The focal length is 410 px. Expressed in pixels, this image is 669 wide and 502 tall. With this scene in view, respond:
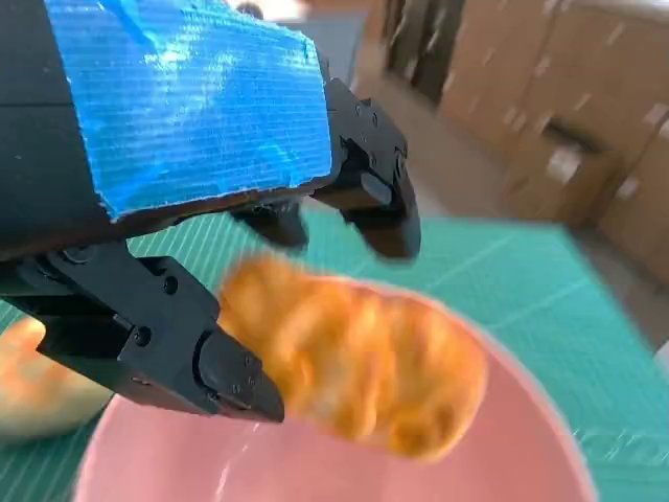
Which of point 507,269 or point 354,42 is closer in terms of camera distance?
point 507,269

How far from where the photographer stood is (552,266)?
432 mm

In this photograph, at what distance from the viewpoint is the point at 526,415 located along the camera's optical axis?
7.79 inches

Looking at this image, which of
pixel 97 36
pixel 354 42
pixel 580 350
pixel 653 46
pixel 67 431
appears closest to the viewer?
pixel 97 36

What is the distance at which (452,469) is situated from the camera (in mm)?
223

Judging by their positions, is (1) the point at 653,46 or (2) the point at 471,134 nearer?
(1) the point at 653,46

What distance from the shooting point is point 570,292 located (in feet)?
1.31

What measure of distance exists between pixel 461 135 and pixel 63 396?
94.15 inches

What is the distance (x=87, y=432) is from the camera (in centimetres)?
25.2

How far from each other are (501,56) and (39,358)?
7.530 feet

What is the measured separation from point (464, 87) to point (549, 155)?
0.89m

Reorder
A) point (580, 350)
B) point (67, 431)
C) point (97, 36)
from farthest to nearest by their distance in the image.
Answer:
point (580, 350) → point (67, 431) → point (97, 36)

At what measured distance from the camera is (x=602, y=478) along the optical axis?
0.26 m

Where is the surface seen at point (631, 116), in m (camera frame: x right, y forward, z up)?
(1.097, 1.489, 0.503)

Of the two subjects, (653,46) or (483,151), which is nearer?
(653,46)

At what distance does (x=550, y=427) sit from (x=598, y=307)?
9.96 inches

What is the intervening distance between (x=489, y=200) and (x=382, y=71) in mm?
1689

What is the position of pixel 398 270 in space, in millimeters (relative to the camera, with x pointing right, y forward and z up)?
(64, 401, -16)

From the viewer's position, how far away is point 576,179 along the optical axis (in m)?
1.52

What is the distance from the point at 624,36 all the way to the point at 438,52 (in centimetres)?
115.5

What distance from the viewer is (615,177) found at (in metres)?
1.57

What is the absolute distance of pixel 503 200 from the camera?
5.914 ft

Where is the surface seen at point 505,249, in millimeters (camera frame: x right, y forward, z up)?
(188, 446, 5)
